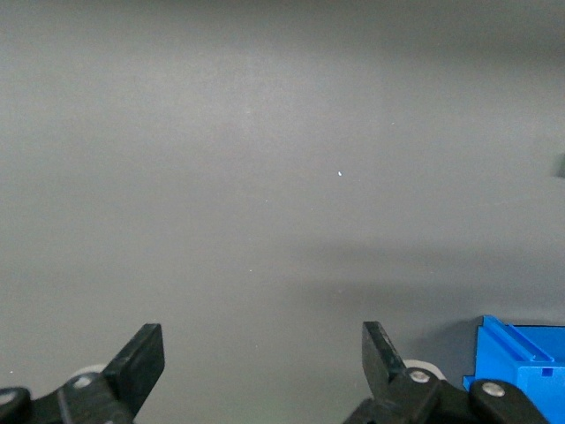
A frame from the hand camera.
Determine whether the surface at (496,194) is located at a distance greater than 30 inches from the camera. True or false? False
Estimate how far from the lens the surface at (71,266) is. The range from the camera to the surface at (71,266) is 24.1 inches.
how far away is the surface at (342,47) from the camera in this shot From the lens, the surface at (342,47) is about 20.8 inches away.
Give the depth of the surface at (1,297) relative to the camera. The surface at (1,297) appears at a camera distance of 24.7 inches.
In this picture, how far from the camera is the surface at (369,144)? The surface at (369,144) lies at roughly 21.6 inches from the camera.
